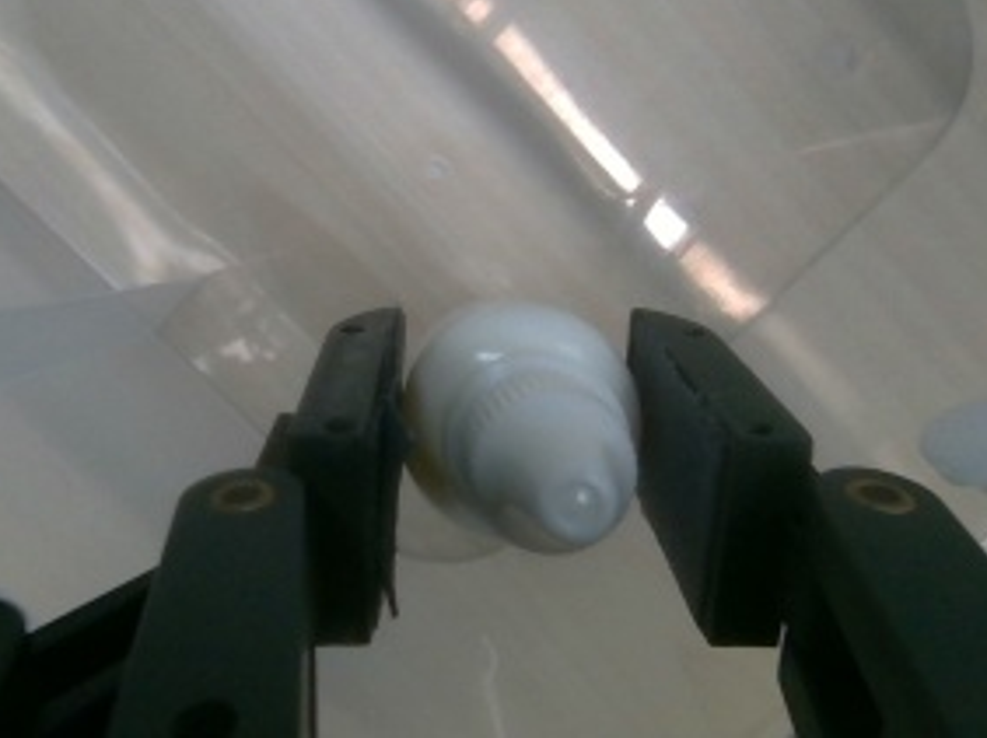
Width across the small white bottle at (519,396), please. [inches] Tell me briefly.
Around 1.0 inches, I'd say.
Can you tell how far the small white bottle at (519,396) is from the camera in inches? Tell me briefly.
Somewhere near 3.3 inches.
